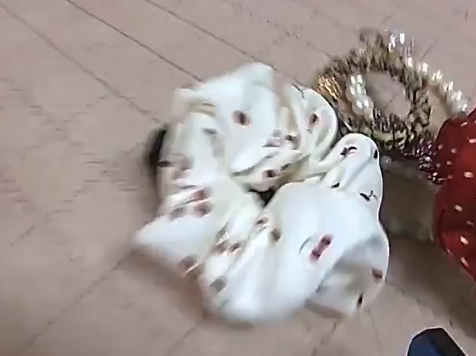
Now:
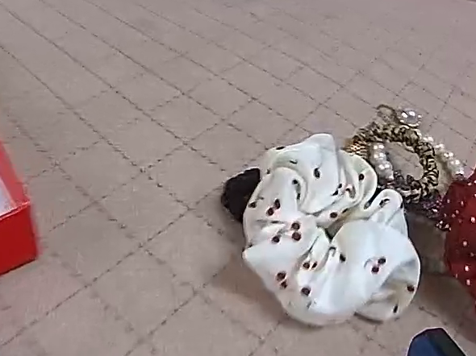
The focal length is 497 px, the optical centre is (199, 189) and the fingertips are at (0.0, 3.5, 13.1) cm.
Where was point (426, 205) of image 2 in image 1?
[415, 152]
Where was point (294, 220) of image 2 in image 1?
[204, 186]
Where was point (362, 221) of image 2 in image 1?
[311, 182]
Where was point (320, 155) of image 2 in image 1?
[249, 93]
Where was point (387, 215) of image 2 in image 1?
[351, 170]
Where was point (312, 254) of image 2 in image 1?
[231, 232]
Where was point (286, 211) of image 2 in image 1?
[200, 172]
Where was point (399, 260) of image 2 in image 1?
[354, 239]
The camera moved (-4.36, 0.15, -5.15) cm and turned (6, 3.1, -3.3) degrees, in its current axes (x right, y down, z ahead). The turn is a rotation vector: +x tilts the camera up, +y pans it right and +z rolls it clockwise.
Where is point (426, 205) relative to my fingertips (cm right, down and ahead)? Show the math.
In image 1: (415, 152)
Lens distortion: too large to triangulate
Depth by eye ≈ 25.2 cm
Right of the camera ≈ 12.4 cm
Down from the camera ≈ 0.9 cm
From the fingertips = (right, down, depth) − fingertips = (12.4, 0.9, 25.2) − (0.0, 3.5, 13.1) = (12.4, -2.6, 12.1) cm
Between the fingers? no
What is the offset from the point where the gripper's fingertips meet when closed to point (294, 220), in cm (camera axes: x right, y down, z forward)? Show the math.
In image 1: (204, 186)
Lens distortion: small
Without the rotation = (204, 186) rotated by (-6, -3.1, 3.3) degrees = (176, 238)
Shift in x = 176 − 294 = -118 px
Pixels from centre = 176 − 199 = -23 px
Depth = (focal length × move right − pixels from centre × move ahead) ÷ shift = (497 × (-4.36) − (-23) × (-5.15)) ÷ (-118) = (-2166.92 − 118.45) ÷ (-118) = -2285.37 ÷ (-118) = 19.4 cm
Right of the camera = (x − centre x) × depth ÷ focal length = (294 − 199) × 19.4 ÷ 497 = 3.7 cm
Down from the camera = (y − centre y) × depth ÷ focal length = (220 − 189) × 19.4 ÷ 497 = 1.2 cm
From the fingertips = (right, down, depth) − fingertips = (3.7, 1.2, 19.4) − (0.0, 3.5, 13.1) = (3.7, -2.3, 6.3) cm
Between the fingers? no
